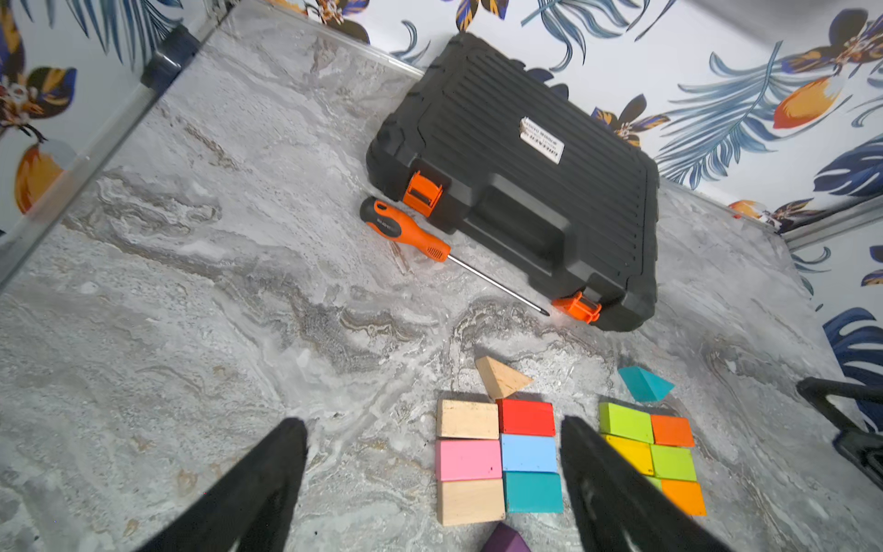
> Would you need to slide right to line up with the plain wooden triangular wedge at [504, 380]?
yes
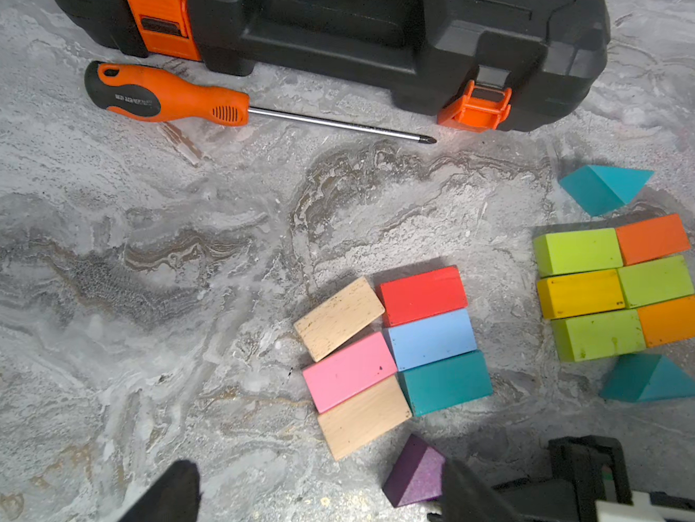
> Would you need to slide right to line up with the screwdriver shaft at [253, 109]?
no
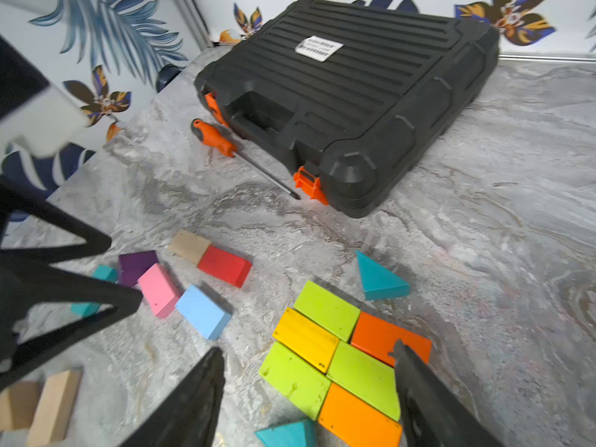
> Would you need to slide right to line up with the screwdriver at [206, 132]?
no
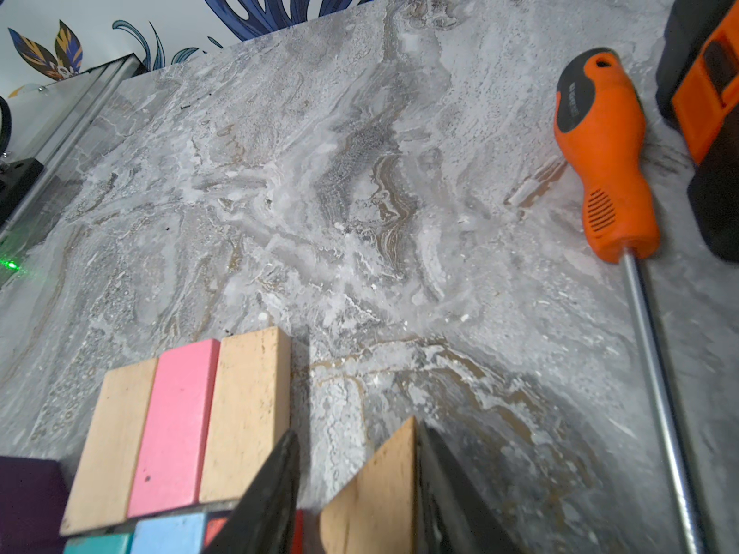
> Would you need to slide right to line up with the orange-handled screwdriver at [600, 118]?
yes
